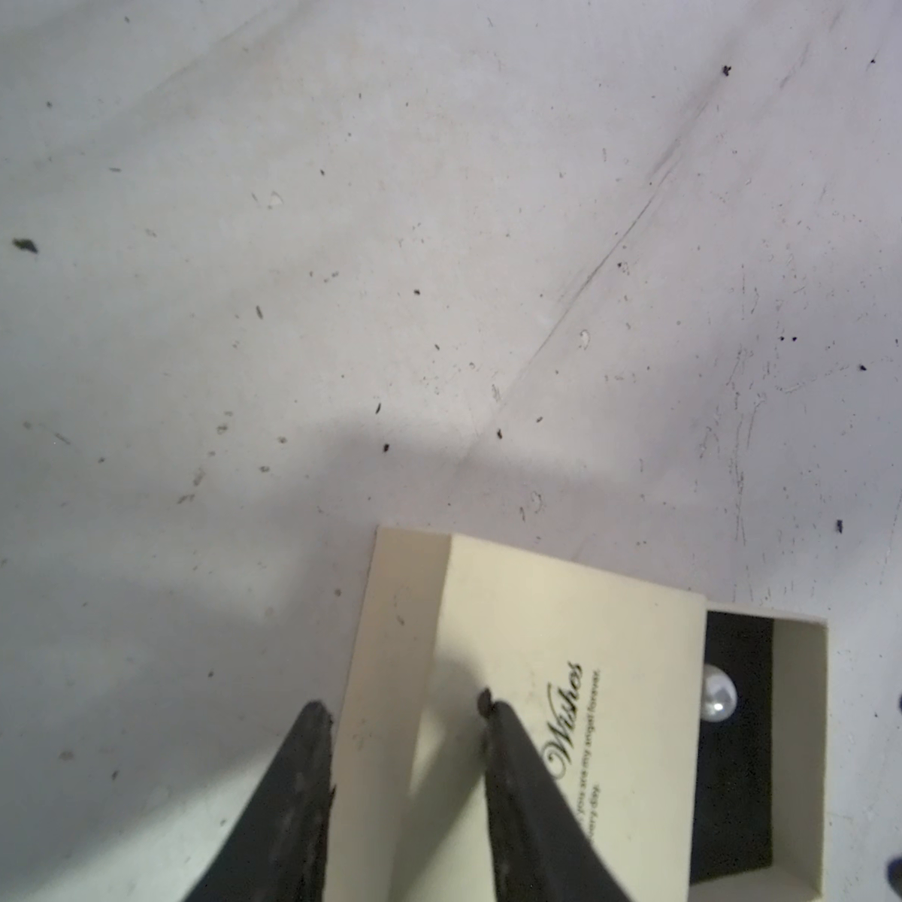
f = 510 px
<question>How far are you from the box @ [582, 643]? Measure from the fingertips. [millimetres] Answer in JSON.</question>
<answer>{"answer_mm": 40}</answer>
